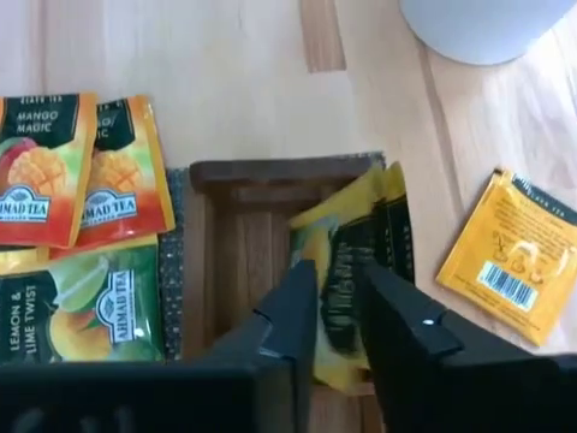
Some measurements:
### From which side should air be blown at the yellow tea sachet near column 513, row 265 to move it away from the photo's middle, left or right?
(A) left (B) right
A

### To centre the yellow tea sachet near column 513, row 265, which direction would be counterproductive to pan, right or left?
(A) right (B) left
B

